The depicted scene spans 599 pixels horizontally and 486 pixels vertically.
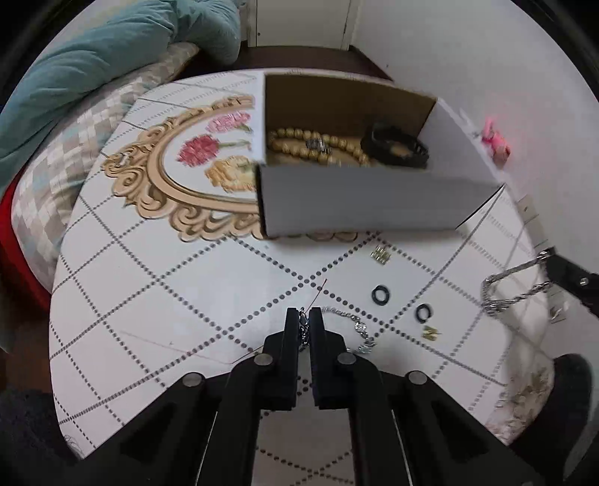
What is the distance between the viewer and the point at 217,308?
138mm

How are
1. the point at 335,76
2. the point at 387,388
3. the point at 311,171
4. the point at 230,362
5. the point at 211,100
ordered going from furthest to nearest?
the point at 211,100, the point at 335,76, the point at 230,362, the point at 311,171, the point at 387,388

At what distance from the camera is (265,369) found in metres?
0.075

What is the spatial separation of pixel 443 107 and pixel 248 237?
222 millimetres

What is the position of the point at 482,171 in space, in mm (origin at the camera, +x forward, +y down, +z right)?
(135, -67, 147)

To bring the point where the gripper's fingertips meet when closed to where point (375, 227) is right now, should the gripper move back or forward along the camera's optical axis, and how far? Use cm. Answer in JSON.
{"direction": "forward", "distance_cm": 3.5}

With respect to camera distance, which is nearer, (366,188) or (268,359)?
(268,359)

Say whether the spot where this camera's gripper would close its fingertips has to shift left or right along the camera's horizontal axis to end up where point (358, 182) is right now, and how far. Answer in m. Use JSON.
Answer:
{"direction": "right", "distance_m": 0.030}

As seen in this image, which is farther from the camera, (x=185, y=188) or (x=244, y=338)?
(x=185, y=188)

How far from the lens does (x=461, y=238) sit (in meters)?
0.181

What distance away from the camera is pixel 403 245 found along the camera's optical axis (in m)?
0.170

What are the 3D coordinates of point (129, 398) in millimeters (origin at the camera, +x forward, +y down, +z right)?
(102, 101, -121)

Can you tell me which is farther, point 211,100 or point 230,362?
point 211,100

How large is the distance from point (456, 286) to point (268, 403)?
17.0 cm

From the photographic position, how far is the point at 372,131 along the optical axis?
178 millimetres

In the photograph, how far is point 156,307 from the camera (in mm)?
133

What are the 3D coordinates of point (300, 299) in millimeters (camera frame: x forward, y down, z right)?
(146, 29, -1)

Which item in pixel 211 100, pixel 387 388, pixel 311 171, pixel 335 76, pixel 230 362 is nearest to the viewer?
pixel 387 388

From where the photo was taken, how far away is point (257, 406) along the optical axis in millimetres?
62

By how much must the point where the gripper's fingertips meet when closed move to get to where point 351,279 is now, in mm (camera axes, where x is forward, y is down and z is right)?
(24, -17, 34)

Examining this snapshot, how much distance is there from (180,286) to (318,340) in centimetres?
10.4

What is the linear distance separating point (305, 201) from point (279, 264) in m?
0.049

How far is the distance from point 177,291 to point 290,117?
0.176 metres

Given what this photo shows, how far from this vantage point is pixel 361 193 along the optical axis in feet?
0.409

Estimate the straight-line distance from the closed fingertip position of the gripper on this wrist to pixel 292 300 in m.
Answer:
0.017

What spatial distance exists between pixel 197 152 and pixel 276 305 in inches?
6.44

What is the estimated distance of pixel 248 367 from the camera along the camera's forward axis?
3.00 inches
